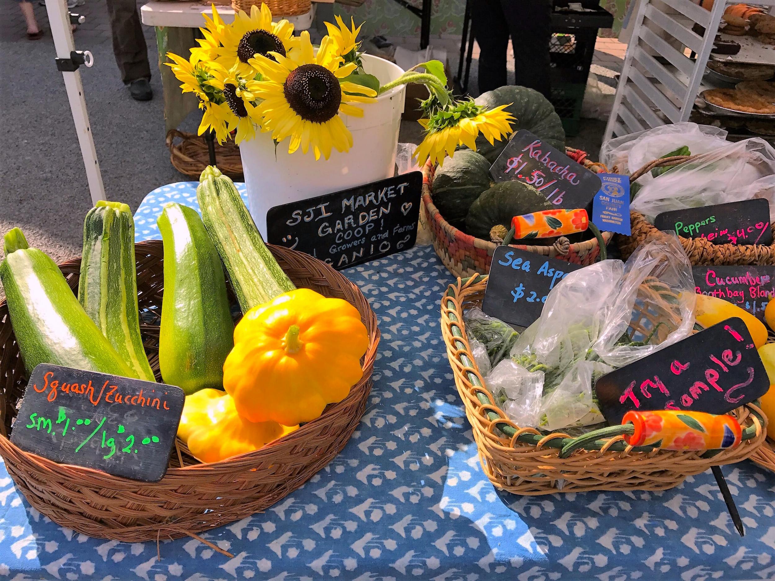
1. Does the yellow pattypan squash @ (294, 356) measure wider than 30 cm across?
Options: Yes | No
No
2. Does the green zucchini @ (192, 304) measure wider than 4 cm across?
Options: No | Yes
Yes
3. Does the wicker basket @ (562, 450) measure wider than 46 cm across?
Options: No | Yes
No
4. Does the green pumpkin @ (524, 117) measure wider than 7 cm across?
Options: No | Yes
Yes
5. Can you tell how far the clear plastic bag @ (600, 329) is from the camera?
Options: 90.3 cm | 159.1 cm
90.3 cm
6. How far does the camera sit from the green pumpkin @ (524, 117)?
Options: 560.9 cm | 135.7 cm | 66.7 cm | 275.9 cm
135.7 cm
